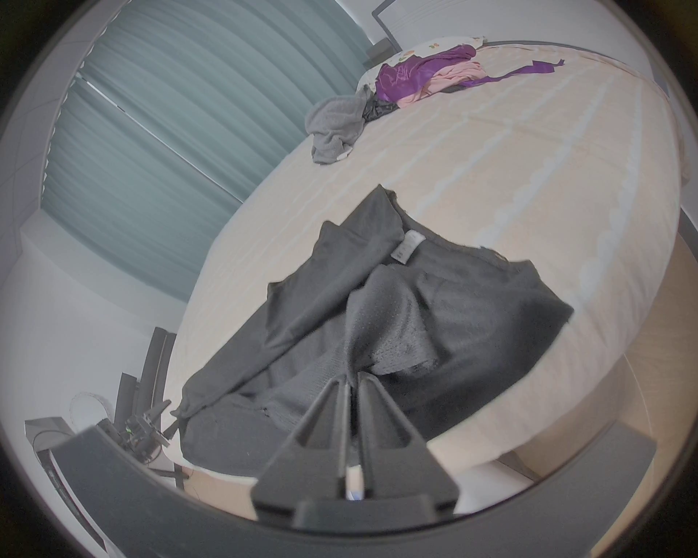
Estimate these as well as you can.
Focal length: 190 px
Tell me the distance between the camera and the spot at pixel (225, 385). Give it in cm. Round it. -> 21
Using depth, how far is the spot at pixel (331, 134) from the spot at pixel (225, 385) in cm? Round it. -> 50
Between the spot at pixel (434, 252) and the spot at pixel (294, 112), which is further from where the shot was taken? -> spot at pixel (294, 112)
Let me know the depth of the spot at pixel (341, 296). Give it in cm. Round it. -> 15
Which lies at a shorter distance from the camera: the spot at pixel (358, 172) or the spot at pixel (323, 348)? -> spot at pixel (323, 348)
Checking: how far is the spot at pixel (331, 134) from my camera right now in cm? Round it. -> 34
